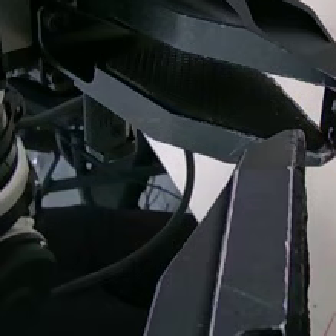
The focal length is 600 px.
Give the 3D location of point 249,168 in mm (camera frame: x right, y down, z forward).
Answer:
(11, 0, 78)

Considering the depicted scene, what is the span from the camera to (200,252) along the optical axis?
0.070 m

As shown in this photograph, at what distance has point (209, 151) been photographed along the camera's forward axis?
125 mm

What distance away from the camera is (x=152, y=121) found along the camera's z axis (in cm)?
13.1

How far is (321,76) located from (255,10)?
0.87 inches

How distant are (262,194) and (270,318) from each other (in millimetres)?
18

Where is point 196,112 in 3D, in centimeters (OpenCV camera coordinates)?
(0.6, -1.1, 12.3)

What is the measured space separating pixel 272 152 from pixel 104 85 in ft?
0.208

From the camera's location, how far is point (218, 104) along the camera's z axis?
0.408 feet

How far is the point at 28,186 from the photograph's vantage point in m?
0.323

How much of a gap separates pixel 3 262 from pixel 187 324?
0.866ft

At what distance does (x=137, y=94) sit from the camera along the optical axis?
131 mm

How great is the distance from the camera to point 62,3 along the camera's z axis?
136mm

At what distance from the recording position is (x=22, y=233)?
32.4cm

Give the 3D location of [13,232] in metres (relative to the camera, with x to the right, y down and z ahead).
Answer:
(-0.074, 0.031, 0.321)

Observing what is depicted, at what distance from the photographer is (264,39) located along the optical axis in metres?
0.104
